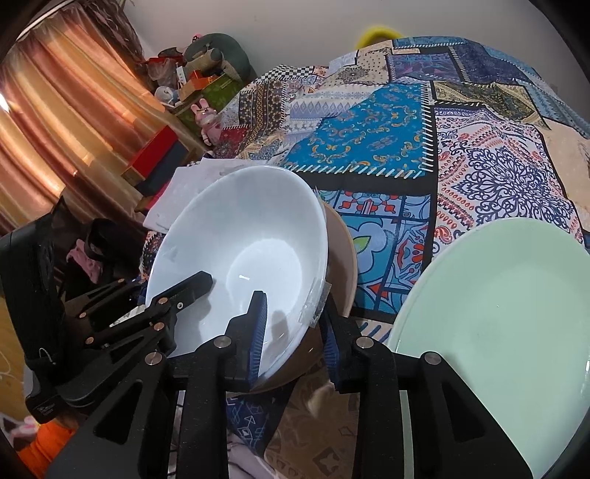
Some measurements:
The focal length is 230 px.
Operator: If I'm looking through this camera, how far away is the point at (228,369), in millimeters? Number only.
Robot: 65
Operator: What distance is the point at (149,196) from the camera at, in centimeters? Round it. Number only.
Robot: 86
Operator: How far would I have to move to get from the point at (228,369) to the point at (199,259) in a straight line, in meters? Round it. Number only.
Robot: 0.12
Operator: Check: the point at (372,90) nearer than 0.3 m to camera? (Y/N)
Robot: N.
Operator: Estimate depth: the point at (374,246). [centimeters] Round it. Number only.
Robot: 18
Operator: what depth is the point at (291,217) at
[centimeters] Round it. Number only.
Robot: 14
